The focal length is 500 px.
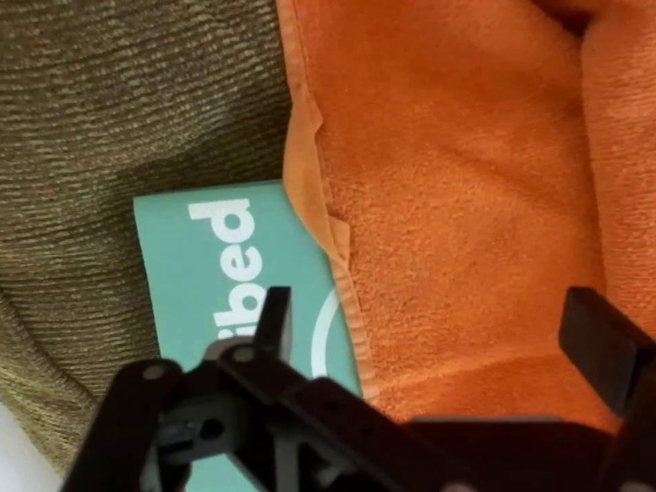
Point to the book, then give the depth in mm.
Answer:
(180,272), 215 mm

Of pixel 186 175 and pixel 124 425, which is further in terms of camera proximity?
pixel 186 175

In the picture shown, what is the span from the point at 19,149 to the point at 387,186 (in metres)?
0.14

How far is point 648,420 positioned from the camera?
0.09 metres

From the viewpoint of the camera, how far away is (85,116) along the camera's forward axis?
7.50 inches

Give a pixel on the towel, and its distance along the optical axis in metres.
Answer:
(468, 204), 0.212 metres

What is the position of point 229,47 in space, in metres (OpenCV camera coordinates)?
(-0.040, -0.081, 0.205)

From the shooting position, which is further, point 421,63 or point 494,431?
point 421,63

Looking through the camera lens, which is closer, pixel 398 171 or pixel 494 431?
pixel 494 431

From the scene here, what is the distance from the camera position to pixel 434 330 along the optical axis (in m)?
0.22

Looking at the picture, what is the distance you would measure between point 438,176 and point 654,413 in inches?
5.39

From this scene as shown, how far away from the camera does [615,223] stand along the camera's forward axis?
0.628 ft

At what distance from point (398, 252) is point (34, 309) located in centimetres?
16.5

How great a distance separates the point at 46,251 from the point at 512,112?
205mm

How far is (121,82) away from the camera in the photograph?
19.0cm

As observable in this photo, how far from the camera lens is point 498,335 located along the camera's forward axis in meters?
0.22

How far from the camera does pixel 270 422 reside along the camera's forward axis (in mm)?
97

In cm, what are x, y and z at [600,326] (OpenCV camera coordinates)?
(7.4, 2.2, 13.6)

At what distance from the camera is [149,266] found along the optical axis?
213 millimetres
